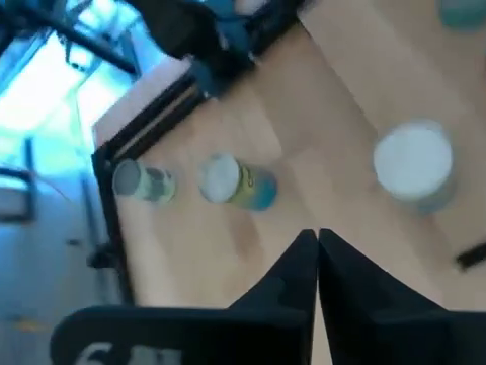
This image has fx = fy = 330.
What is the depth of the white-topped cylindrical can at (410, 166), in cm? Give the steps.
True size ≈ 6.1 cm
Opposite edges: (375, 168), (453, 164)
Apparent size = √((453 - 375)² + (168 - 164)²) = 78 px
Distance from the camera = focal length × true size / apparent size = 330 × 6.1 / 78 = 25.8 cm
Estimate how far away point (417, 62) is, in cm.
38.4
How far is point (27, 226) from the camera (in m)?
2.565
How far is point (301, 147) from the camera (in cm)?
49.3
